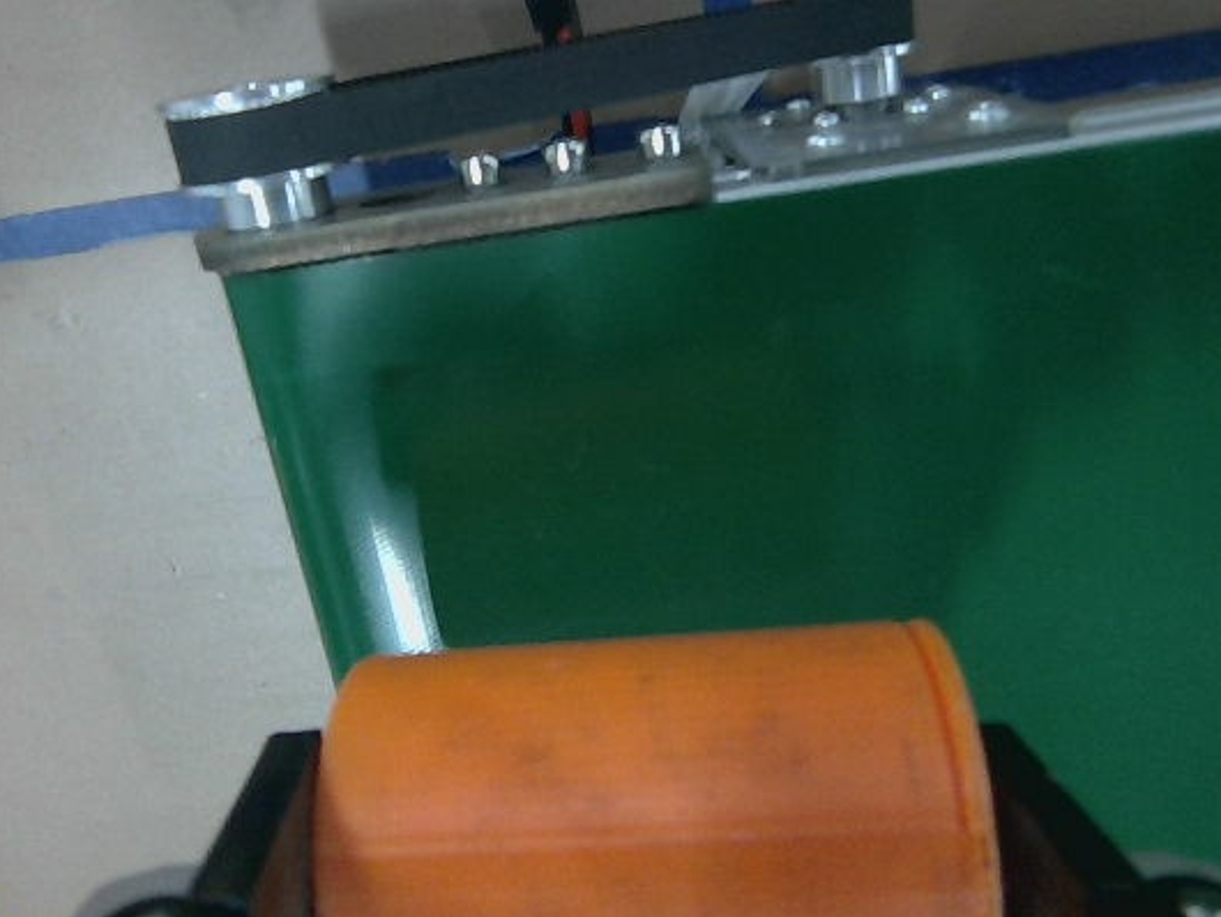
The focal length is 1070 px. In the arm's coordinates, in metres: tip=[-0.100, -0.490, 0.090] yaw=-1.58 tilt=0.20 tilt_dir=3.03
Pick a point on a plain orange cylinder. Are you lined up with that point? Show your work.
Plain orange cylinder: at (768, 772)
Going straight down, the gripper lands at: (622, 648)
Gap right in the picture: about 0.015 m
Gap up in the picture: about 0.021 m (as if seen from straight overhead; perspective puts the point's pixel below the landing spot)
Picture right, in the arm's axes = (cos(yaw), sin(yaw)) = (cos(-1.58), sin(-1.58)) = (-0.009, -1.000)
Picture up, in the arm's axes = (-sin(yaw), cos(yaw)) = (1.000, -0.009)
Move = gap right * picture right + gap up * picture up = 0.015 * (-0.009, -1.000) + 0.021 * (1.000, -0.009) = (0.021, -0.015) m
Target = tip + move = (-0.100, -0.490) + (0.021, -0.015) = (-0.079, -0.505) m
Distance to move = sqrt(0.021^2 + (-0.015)^2) = 0.026 m
Lined up (within 0.02 m)? 0.026 >= 0.02, so no
